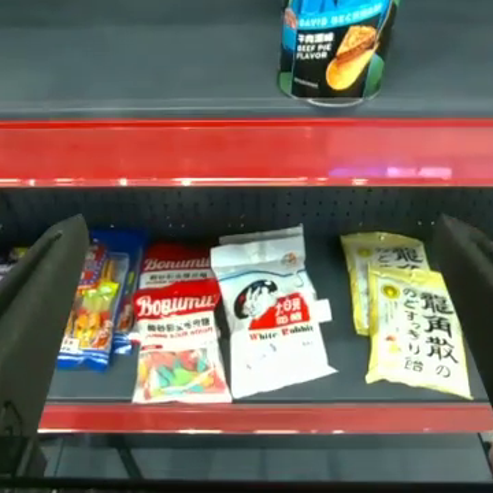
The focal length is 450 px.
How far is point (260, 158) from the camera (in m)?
0.272
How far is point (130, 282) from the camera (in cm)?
68.3
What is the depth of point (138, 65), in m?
0.320
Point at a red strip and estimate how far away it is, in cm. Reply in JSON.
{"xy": [225, 151], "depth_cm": 27.1}
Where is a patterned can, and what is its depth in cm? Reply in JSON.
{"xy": [337, 49], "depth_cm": 24.9}
